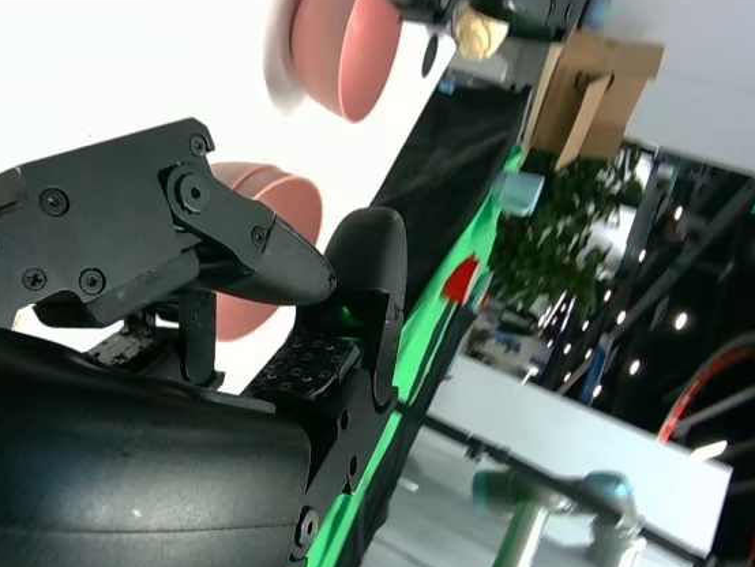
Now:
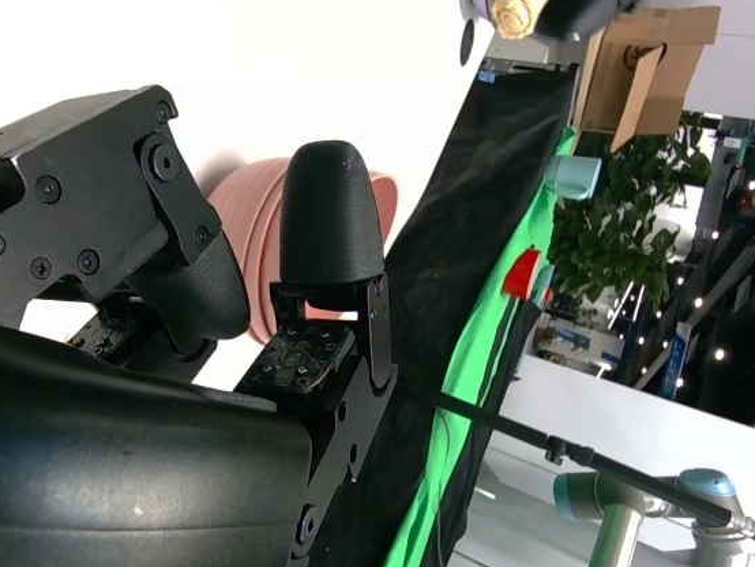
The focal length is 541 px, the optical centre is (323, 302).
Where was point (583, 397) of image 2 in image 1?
[507, 399]
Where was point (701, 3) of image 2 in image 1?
[648, 38]
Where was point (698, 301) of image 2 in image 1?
[621, 316]
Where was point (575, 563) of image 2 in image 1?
[485, 553]
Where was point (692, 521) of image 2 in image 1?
[593, 518]
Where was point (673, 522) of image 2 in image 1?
[576, 519]
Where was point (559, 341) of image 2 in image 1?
[493, 343]
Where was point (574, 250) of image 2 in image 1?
[513, 258]
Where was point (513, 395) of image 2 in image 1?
[443, 394]
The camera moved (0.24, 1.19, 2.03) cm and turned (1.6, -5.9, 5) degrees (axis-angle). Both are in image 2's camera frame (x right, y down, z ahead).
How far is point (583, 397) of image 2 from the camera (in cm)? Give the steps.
Match in image 1: (507, 399)
Lens distortion: small
Without the rotation = (507, 399) rotated by (-1.6, 5.9, -5) degrees = (582, 399)
Shift in y = 399 - 397 = 2 px, too small to triangulate
Depth by eye ≈ 187.8 cm
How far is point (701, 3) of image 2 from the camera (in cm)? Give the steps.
Match in image 1: (648, 38)
Lens distortion: small
Without the rotation = (648, 38) rotated by (-1.6, 5.9, -5) degrees = (698, 8)
Shift in y = 8 - 3 = 5 px, too small to triangulate
Depth by eye ≈ 181.9 cm
